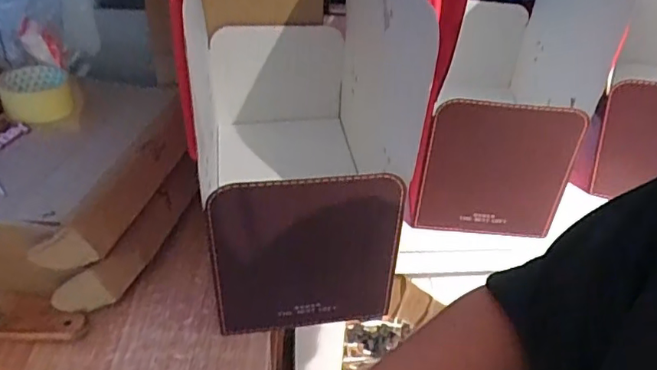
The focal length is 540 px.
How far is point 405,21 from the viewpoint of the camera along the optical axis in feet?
1.714

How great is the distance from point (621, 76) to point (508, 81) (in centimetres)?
23.5

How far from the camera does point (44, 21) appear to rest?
2.462ft

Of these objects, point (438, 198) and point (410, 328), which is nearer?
point (438, 198)

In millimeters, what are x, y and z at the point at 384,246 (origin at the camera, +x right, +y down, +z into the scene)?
(60, 65, 578)

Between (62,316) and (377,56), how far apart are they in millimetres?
448

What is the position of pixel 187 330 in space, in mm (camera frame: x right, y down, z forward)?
(-157, 163, 624)

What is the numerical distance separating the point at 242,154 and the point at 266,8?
0.219 m

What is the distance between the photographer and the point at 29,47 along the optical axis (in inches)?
29.27

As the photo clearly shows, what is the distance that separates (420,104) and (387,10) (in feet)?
0.676

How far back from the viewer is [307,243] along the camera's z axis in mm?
561

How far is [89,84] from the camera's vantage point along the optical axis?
785mm

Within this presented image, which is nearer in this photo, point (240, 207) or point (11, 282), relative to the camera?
point (240, 207)

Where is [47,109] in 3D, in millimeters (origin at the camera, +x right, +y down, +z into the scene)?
(-350, -94, 699)

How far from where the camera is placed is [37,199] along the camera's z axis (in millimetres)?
590

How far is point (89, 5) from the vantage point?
84.6 cm

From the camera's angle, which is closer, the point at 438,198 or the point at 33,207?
the point at 33,207

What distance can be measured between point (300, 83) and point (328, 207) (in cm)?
33.1

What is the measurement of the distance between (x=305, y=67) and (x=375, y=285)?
0.342 meters

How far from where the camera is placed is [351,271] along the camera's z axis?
596 mm

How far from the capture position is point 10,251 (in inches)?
23.19

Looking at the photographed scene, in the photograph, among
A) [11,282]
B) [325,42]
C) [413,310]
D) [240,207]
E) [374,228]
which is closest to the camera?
[240,207]

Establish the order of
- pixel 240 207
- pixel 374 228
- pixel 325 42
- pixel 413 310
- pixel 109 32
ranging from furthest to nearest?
pixel 413 310 → pixel 109 32 → pixel 325 42 → pixel 374 228 → pixel 240 207
